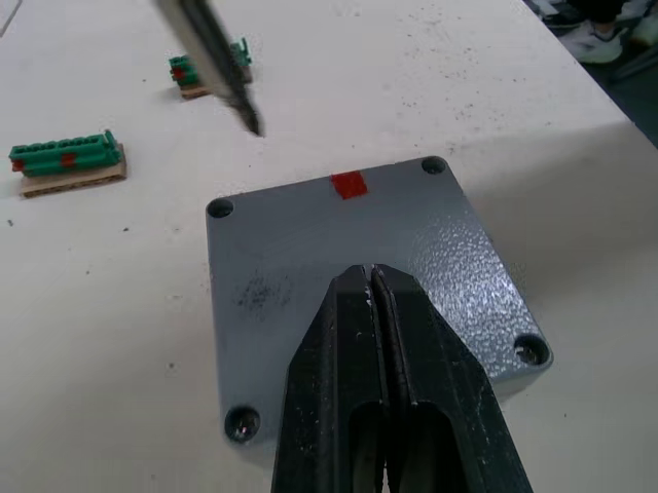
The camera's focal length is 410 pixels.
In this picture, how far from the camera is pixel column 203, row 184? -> Around 206 mm
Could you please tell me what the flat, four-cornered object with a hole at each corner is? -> A grey lid or cover
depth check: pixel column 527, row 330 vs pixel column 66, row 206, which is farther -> Pixel column 66, row 206
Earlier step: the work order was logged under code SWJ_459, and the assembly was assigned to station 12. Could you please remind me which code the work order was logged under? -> The work order was logged under code SWJ_459.
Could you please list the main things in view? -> Grey lid, two green parts, black gripper, blurry pointed tool, white table
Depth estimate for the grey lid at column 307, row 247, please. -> Around 113 mm
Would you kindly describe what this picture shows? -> A black gripper is over a grey lid on a white table, with two green parts on brown pieces nearby and a blurry pointed tool above.
